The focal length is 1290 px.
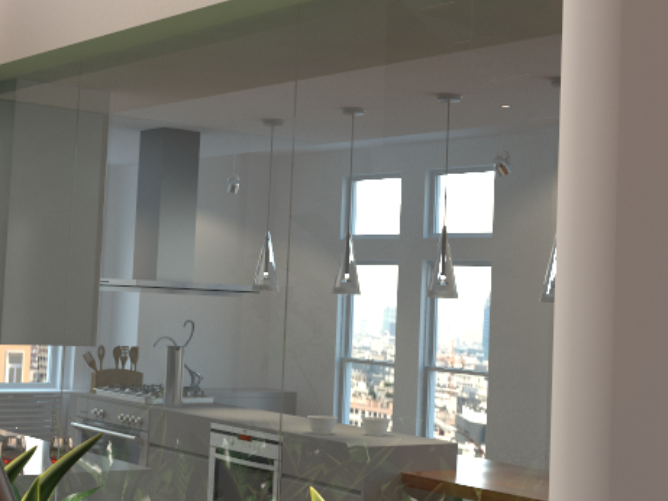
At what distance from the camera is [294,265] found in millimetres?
3269

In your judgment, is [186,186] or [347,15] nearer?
[347,15]

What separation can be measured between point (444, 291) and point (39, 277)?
1.98m

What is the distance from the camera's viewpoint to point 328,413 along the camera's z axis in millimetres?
3133

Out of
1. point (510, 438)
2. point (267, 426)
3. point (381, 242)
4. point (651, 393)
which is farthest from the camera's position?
point (267, 426)

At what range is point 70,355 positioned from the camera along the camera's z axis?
418 cm

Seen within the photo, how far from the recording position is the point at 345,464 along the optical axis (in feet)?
10.1

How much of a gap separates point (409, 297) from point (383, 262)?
0.12 metres

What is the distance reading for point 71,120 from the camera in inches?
168

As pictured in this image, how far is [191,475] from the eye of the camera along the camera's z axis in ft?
11.7

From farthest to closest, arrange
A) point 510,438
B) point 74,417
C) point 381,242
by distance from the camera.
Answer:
point 74,417
point 381,242
point 510,438

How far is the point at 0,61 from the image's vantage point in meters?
4.40

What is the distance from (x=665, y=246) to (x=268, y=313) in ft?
7.11

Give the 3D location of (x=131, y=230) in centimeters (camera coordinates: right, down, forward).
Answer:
(-62, -6, 392)

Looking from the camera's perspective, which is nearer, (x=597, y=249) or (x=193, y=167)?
(x=597, y=249)

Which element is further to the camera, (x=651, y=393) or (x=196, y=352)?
(x=196, y=352)

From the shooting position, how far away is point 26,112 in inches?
179

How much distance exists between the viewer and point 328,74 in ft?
10.5

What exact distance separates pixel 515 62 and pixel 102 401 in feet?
6.22

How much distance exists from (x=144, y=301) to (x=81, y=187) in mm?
568

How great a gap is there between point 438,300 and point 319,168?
54cm

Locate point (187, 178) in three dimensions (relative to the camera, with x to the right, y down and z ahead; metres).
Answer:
(-0.42, -0.21, 3.69)

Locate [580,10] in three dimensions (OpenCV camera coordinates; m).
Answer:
(0.25, -0.25, 1.34)
